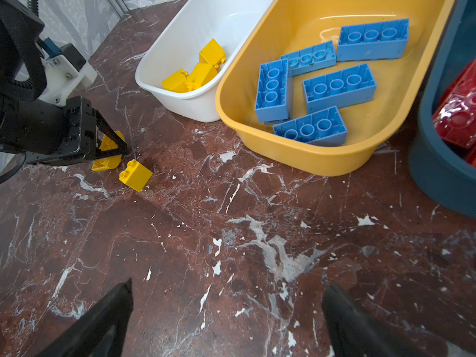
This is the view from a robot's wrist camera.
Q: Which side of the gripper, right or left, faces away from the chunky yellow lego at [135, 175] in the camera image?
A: Right
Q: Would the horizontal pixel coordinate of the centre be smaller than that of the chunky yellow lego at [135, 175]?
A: No
